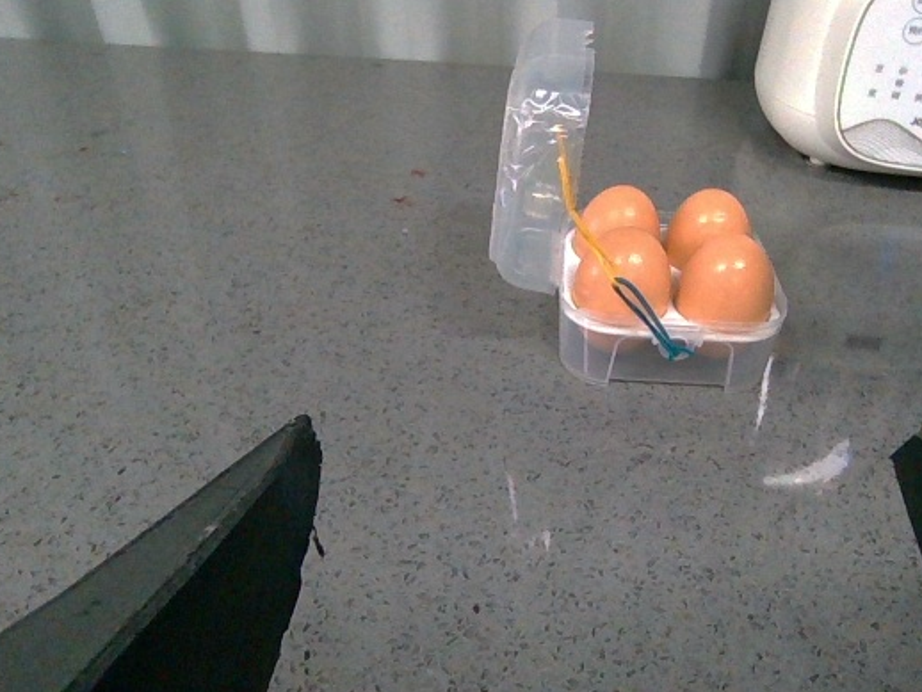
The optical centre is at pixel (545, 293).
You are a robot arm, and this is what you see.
Relative to the camera, where is the lid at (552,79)? Axes are x right, y down, z forward; units are centimetres.

(0.3, -7.9, 26.1)

Suppose the fingertips of the gripper sit at the origin. Along the camera axes, x right, y down, z forward, where is the egg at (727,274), in centimetres?

(6.8, -2.9, 19.9)

